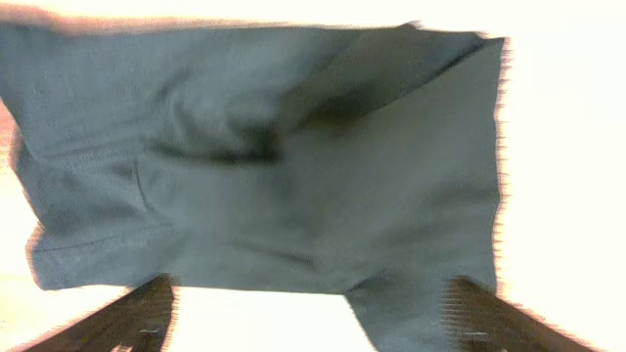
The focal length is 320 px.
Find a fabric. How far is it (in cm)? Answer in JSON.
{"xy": [259, 157], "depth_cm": 23.5}
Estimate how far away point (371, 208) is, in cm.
23.6
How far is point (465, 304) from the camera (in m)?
0.08
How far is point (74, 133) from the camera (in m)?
0.25
